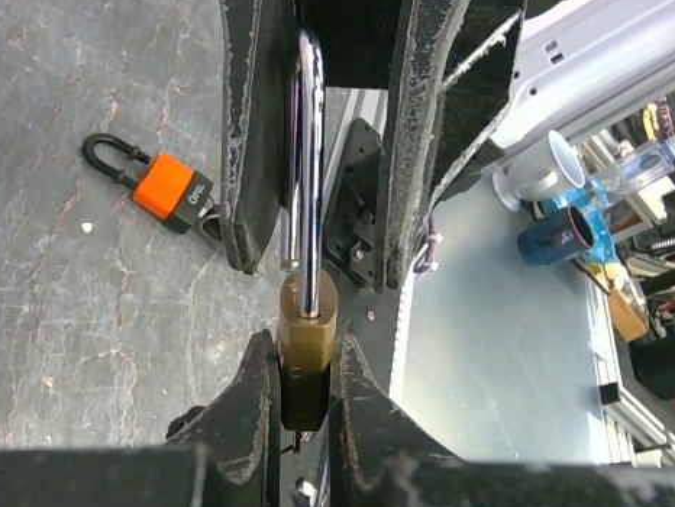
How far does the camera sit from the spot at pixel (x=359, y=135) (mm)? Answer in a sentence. The estimated depth of the spot at pixel (x=359, y=135) from the camera is 595 millimetres.
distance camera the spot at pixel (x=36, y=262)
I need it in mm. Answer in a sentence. Seen from the camera, the spot at pixel (x=36, y=262) lies at a depth of 307 millimetres.
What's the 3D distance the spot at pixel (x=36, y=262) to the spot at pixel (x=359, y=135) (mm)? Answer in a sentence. Measured point to point, the spot at pixel (x=36, y=262) and the spot at pixel (x=359, y=135) are 367 millimetres apart.
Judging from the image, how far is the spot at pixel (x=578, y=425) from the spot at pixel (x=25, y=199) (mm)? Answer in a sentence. The estimated distance from the spot at pixel (x=25, y=199) to the spot at pixel (x=578, y=425) is 644 millimetres.
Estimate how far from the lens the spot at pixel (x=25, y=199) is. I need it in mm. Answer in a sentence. Relative to the camera, the spot at pixel (x=25, y=199) sits at a depth of 318 millimetres.
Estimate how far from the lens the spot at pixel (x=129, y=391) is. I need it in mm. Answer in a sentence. Looking through the camera, the spot at pixel (x=129, y=391) is about 314 millimetres away.
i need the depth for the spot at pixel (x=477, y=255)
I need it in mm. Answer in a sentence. The spot at pixel (x=477, y=255) is at a depth of 686 millimetres.
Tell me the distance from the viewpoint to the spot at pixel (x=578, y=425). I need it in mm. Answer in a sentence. The distance between the camera and the spot at pixel (x=578, y=425) comes out to 687 millimetres.
